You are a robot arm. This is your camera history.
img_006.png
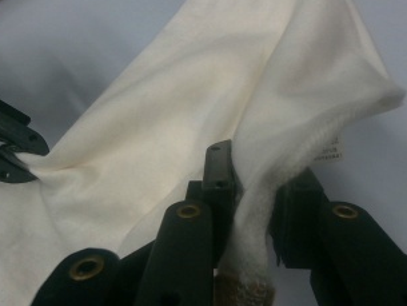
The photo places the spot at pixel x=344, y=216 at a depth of 6.7 centimetres.
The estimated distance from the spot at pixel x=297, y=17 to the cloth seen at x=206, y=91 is 4.1 centimetres.
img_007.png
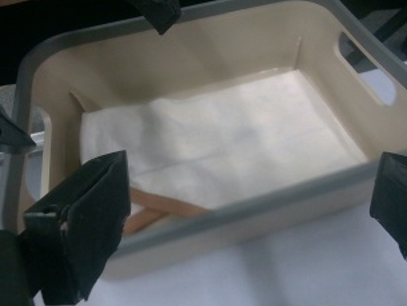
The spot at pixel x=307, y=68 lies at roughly 30.5 centimetres from the camera.
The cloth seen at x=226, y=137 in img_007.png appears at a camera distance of 27.8 centimetres.
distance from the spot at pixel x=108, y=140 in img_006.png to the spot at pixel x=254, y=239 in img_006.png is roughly 6.9 centimetres
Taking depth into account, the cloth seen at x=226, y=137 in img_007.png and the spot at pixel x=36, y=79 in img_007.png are 16.7 centimetres apart.
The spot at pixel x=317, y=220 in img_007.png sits 22.4 centimetres from the camera.
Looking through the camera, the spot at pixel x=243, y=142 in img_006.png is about 8.9 centimetres away.
